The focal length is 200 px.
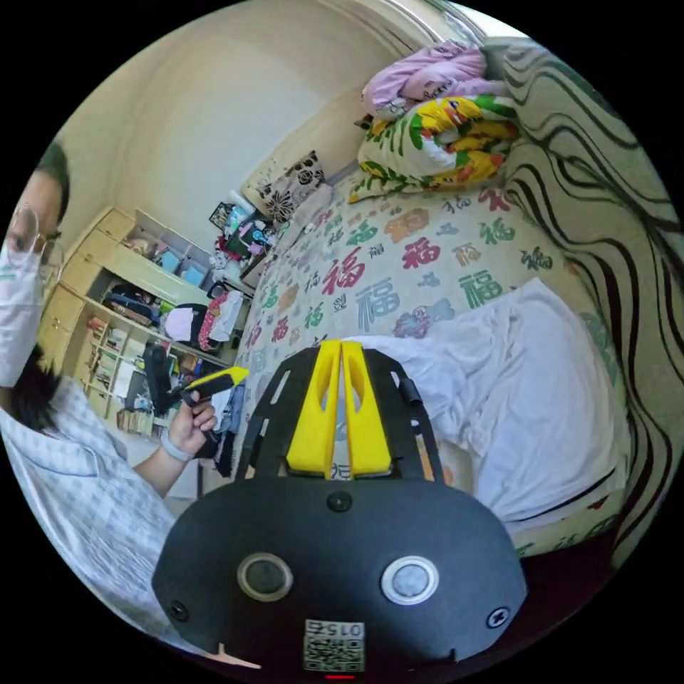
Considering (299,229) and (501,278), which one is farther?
(299,229)

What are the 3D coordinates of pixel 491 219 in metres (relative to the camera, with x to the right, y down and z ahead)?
(0.406, -0.349, 0.395)

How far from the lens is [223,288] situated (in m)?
1.640

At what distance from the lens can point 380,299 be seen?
533mm

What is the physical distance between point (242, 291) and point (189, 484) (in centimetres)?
266.9

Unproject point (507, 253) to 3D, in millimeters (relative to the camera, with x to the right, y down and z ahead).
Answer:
(385, -220, 346)

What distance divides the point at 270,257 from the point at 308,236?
0.485 metres

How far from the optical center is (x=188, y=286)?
1985mm

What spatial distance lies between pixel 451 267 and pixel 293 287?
72.0 centimetres

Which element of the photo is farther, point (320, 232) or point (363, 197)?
point (320, 232)

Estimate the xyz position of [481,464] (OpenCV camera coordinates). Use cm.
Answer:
(20.2, 17.3, 22.3)

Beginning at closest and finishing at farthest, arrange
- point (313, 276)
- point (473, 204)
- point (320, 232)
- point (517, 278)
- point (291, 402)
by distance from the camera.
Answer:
point (291, 402) < point (517, 278) < point (473, 204) < point (313, 276) < point (320, 232)

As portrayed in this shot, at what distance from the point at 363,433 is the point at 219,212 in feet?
8.179

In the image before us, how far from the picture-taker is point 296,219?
1.271 meters

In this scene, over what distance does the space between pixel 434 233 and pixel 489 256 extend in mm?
193

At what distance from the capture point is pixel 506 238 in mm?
356

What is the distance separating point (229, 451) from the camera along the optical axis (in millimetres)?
764

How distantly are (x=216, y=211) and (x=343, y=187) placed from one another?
1470 mm

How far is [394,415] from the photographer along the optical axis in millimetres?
74

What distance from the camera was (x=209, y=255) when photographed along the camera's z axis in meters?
2.102

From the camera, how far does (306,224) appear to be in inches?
45.65

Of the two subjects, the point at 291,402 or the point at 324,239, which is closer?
the point at 291,402

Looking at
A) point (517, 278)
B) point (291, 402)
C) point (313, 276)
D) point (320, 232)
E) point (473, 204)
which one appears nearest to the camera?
point (291, 402)
